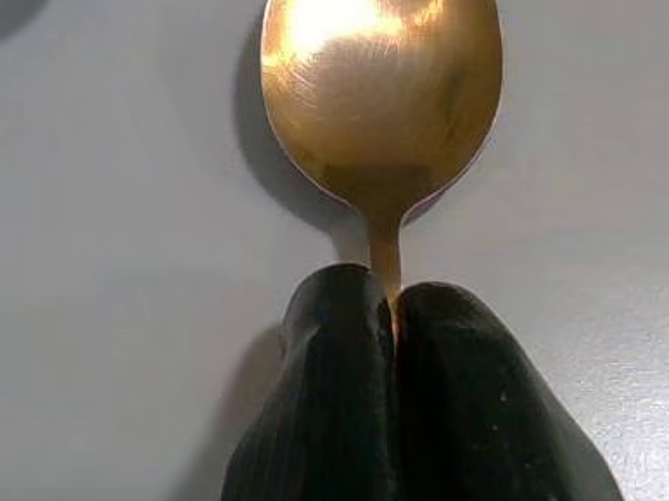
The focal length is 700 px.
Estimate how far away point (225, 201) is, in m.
0.124
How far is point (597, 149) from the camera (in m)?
0.125
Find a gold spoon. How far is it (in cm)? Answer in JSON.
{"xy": [382, 37], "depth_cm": 11.7}
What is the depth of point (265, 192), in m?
0.124
